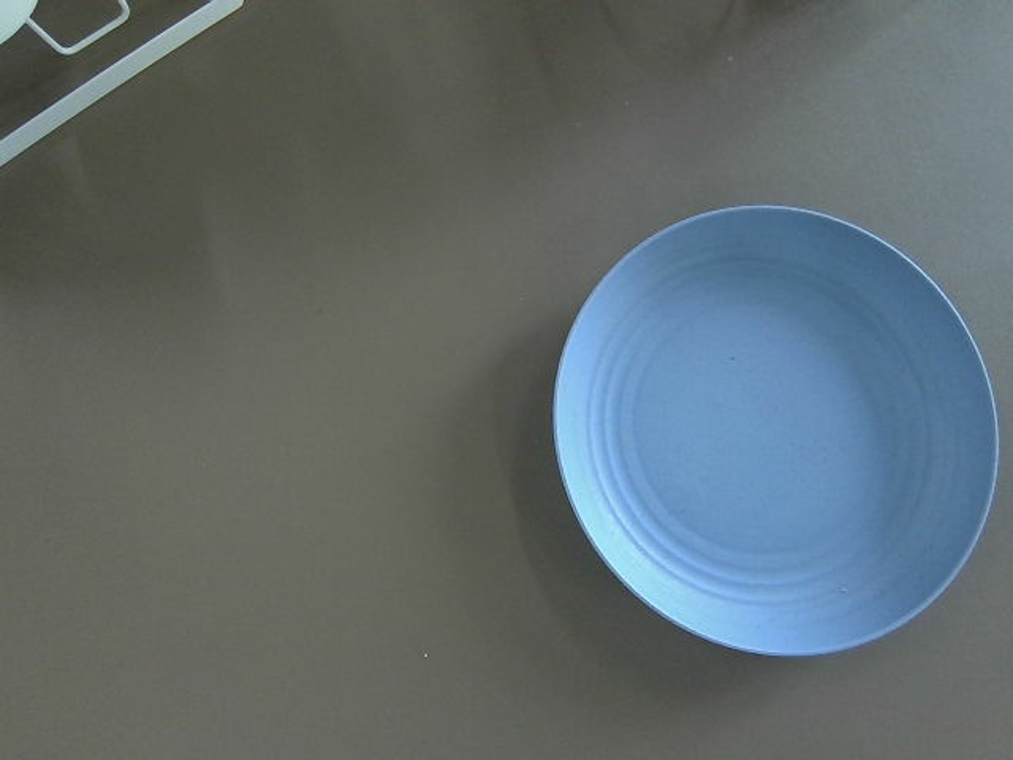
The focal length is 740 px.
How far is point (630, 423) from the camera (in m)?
0.388
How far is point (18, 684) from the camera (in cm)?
35.8
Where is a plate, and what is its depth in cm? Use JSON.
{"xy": [776, 410], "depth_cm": 39.2}
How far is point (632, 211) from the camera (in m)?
0.414
